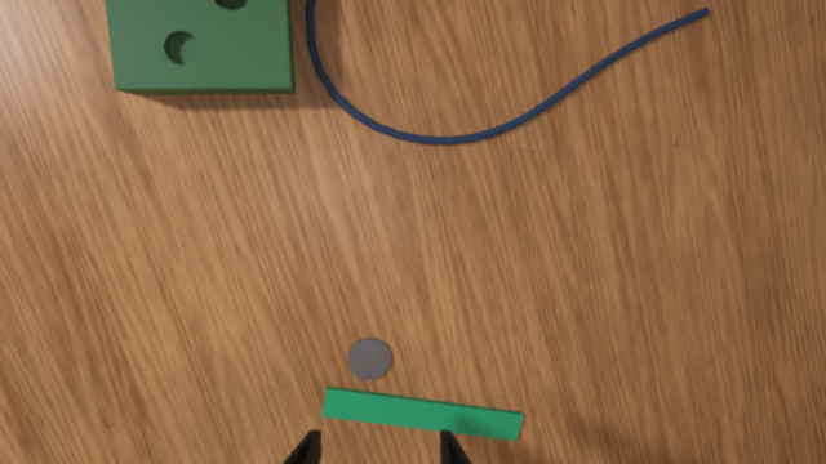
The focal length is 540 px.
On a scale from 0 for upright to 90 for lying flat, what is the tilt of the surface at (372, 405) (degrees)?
90°.
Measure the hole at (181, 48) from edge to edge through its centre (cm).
1.2 centimeters.
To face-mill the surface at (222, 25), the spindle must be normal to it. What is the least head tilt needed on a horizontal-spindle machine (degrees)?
90°.
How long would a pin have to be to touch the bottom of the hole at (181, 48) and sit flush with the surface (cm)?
0.6 centimeters.
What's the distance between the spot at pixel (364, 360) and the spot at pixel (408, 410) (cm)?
3.4 centimeters.
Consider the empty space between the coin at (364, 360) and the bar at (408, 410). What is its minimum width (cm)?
0.6 centimeters.
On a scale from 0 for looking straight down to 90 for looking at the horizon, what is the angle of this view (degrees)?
13°.
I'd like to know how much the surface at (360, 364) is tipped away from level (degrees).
0°.
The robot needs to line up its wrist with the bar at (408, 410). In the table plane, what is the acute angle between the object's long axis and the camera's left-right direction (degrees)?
12°.
